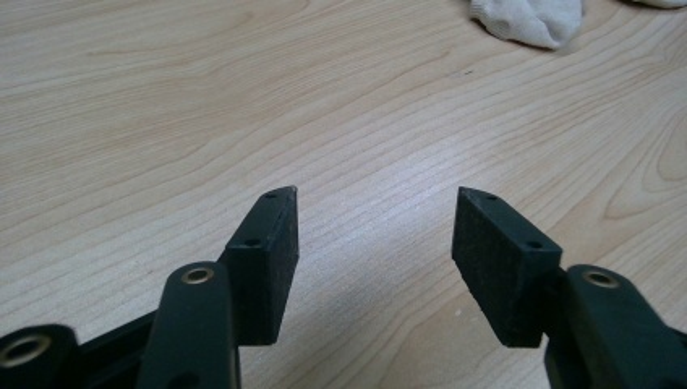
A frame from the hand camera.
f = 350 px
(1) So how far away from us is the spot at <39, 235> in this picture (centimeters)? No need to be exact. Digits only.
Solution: 13
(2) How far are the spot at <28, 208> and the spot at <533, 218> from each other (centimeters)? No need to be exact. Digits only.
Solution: 21
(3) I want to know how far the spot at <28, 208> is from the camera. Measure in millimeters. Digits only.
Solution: 141
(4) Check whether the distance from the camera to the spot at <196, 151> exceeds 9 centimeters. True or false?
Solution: True
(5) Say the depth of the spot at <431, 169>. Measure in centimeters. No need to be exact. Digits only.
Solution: 17
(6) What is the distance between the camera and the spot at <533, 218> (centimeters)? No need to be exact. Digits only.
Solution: 16
